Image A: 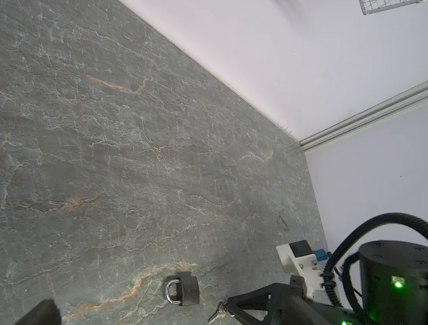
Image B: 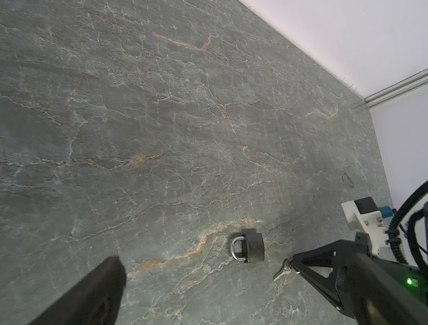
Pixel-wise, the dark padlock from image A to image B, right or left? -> right
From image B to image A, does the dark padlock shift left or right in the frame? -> left
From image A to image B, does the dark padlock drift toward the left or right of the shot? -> right
